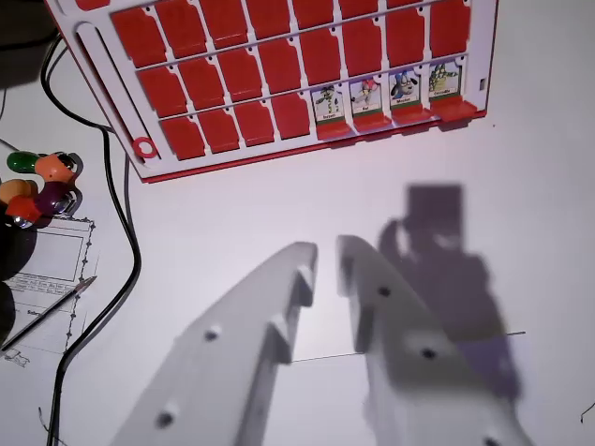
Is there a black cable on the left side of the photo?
Yes, there is.
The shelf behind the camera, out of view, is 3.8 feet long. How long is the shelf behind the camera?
3.8 feet
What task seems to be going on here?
Possibly handling a board game's flip-up tiles
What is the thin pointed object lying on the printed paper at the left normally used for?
It is normally used for writing or drawing.
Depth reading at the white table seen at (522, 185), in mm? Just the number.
268
